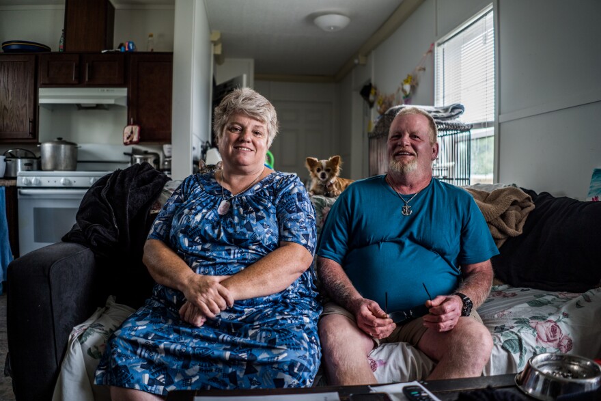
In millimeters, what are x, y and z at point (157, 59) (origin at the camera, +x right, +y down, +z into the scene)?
(-1435, -1411, 4289)

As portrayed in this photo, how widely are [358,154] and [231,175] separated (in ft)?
17.4

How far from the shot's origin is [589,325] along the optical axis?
1.44 meters

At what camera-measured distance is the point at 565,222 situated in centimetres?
173

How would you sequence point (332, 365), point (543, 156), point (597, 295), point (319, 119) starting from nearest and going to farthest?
point (332, 365) < point (597, 295) < point (543, 156) < point (319, 119)

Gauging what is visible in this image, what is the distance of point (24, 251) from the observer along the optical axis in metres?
3.89

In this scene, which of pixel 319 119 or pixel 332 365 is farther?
pixel 319 119

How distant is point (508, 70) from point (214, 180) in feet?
7.68

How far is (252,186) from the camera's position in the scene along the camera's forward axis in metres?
1.50

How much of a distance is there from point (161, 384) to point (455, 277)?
1.04 metres

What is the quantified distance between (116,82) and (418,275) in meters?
3.89

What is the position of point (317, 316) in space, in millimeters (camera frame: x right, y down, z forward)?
(57, 377, 1388)

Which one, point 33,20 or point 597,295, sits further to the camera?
point 33,20

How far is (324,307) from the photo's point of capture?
1.50 meters

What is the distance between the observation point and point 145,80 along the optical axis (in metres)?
4.32

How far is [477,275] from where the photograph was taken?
5.00ft

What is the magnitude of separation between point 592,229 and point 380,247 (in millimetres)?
840

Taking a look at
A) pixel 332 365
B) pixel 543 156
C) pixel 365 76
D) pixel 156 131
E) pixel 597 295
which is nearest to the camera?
pixel 332 365

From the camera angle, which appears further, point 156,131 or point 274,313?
point 156,131

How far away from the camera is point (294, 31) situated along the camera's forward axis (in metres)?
5.41

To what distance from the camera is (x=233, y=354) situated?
45.6 inches

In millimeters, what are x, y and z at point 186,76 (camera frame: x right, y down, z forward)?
(-1099, -1187, 4105)

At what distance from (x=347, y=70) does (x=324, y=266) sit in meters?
5.90
